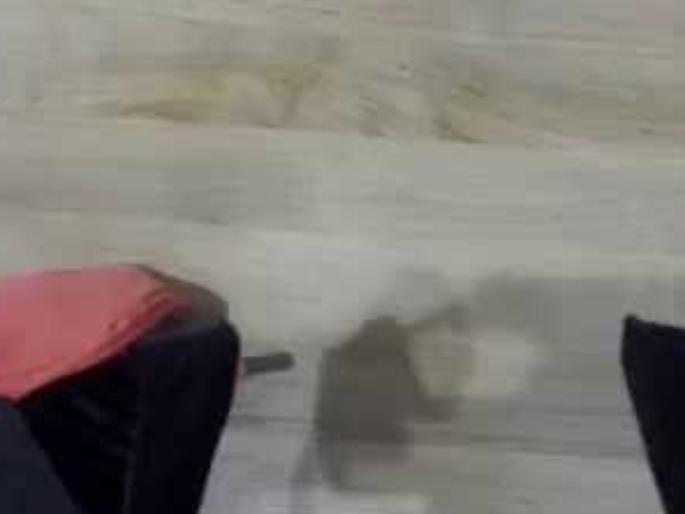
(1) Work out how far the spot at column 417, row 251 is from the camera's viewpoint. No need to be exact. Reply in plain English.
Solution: Depth: 38 centimeters.
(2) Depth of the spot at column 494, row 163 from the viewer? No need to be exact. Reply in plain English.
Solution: Depth: 38 centimeters.
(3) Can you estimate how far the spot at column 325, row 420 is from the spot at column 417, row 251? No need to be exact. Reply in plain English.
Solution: It's about 9 centimeters.
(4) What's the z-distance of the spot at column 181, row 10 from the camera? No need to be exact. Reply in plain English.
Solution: Close to 41 centimeters.
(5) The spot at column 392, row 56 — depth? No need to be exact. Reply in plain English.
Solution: Maybe 39 centimeters.
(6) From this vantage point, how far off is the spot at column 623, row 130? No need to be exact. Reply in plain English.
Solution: It's 38 centimeters away.
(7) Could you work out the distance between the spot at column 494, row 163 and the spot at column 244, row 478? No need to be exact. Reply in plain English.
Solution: I'd say 18 centimeters.
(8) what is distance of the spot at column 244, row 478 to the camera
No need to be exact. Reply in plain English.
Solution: Somewhere near 38 centimeters.
